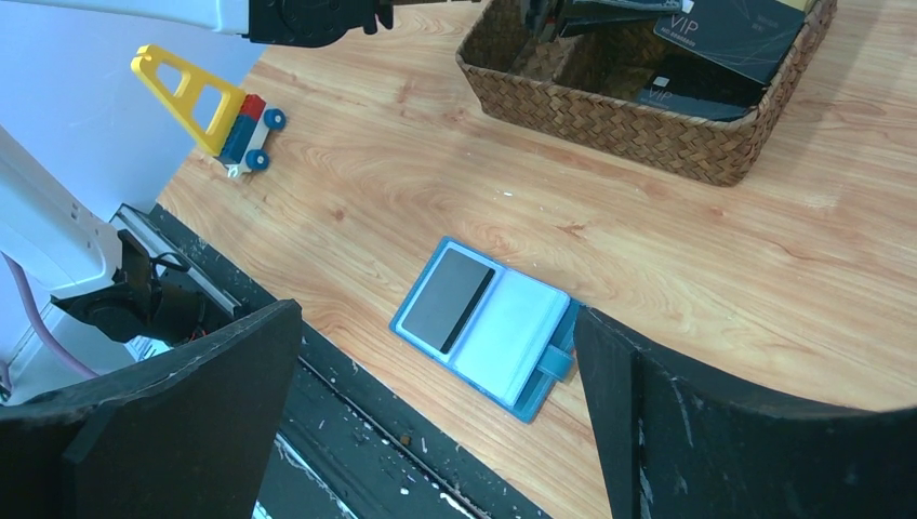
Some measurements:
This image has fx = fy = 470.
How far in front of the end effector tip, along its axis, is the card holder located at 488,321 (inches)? 4.9 in
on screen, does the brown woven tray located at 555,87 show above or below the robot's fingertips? above
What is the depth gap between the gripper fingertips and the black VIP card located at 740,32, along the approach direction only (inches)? 9.2 in
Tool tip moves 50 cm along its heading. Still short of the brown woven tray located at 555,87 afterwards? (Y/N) N
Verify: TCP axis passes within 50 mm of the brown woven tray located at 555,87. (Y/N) N
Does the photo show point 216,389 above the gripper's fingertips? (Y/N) N
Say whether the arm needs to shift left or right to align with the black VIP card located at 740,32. right
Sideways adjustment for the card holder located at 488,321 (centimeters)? right: 3.4 cm
